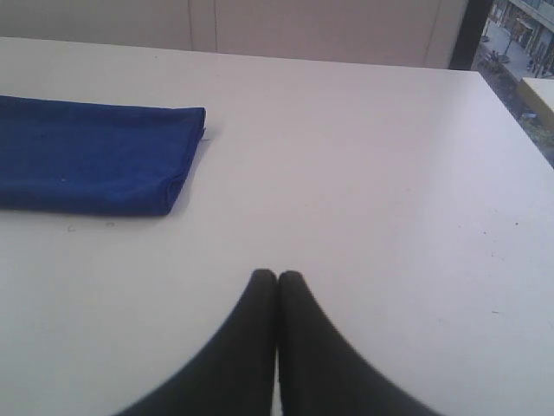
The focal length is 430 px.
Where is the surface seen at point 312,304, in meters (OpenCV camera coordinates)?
(0.009, 0.026, 0.098)

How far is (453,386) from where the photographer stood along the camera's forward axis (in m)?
0.26

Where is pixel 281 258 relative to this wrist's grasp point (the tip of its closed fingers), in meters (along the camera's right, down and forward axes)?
(0.005, 0.024, 0.223)

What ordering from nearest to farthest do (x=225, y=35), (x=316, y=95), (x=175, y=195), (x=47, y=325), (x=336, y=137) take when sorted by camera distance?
(x=47, y=325), (x=175, y=195), (x=336, y=137), (x=316, y=95), (x=225, y=35)

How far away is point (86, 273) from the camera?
32.4 centimetres

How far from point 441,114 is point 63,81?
0.51 meters

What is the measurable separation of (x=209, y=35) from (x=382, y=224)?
27.63 inches

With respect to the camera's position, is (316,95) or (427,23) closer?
(316,95)

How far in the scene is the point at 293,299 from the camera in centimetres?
9.8

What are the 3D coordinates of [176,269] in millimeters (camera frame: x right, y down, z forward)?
(-77, 61, 331)

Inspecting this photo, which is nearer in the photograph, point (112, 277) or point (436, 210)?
point (112, 277)

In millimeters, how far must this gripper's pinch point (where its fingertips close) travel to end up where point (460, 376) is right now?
206

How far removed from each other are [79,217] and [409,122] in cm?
39.3

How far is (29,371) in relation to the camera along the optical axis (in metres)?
0.26

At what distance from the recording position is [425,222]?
0.39 m

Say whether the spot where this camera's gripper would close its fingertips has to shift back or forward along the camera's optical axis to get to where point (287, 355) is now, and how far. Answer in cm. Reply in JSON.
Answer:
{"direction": "back", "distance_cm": 3.8}

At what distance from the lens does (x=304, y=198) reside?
1.339 feet

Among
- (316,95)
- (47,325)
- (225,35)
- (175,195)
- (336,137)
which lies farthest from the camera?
(225,35)

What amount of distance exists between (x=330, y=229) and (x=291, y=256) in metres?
0.05

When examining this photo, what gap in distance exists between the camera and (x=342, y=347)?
0.261ft

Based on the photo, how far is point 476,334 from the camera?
0.29 meters

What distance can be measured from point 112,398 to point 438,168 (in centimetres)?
37.0

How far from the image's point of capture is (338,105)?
1.875 ft

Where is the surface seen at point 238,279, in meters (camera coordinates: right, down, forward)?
(-0.028, 0.068, 0.324)

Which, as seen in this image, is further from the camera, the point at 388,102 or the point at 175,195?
the point at 388,102

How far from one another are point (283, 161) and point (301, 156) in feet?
0.08

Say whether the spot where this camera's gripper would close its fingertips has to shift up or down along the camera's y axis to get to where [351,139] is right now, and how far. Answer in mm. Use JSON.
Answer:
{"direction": "up", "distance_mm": 91}
